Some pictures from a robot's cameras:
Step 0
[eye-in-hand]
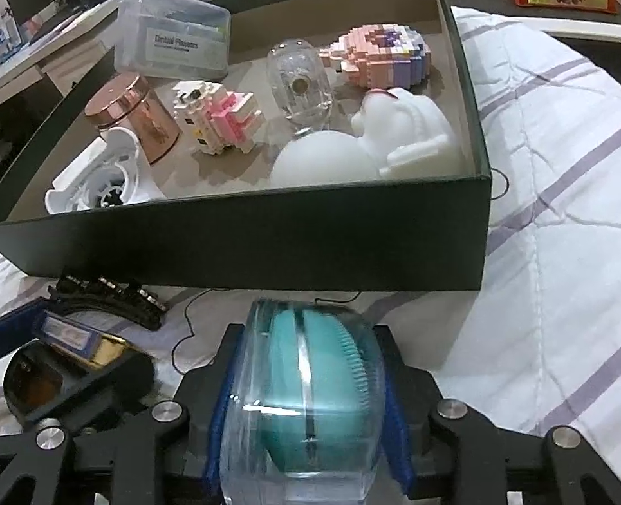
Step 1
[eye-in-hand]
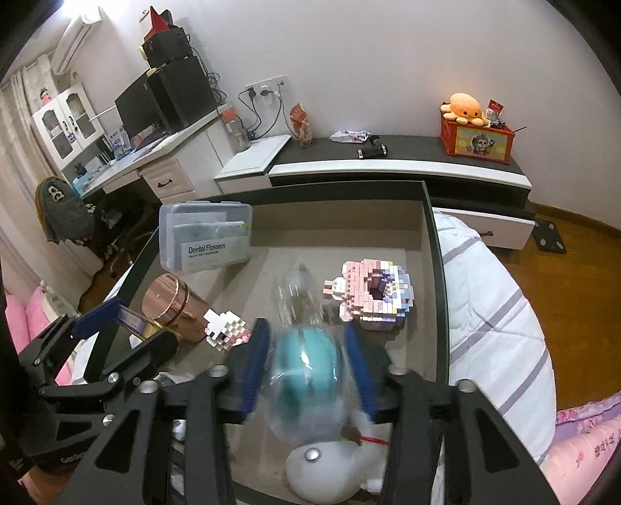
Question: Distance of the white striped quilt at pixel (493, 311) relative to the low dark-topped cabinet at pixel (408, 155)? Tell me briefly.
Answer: It's about 92.2 centimetres.

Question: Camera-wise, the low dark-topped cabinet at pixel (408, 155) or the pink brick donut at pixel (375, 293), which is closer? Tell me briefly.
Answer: It looks like the pink brick donut is nearer.

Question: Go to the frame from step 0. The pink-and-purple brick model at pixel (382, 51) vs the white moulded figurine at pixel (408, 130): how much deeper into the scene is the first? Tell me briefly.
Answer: by 7.1 centimetres

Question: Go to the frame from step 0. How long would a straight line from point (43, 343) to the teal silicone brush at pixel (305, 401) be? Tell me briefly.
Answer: Around 14.3 centimetres, point to point.

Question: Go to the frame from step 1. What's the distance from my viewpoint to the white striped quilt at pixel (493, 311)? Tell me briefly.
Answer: Somewhere near 14.3 centimetres.

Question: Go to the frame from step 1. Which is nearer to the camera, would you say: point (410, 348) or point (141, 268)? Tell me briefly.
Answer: Point (410, 348) is in front.

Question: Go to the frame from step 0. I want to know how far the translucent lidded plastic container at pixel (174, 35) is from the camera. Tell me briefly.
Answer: 23.4 centimetres from the camera.

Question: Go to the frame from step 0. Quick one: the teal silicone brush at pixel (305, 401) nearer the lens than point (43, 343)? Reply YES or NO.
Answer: YES

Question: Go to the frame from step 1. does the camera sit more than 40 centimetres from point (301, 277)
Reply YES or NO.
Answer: NO

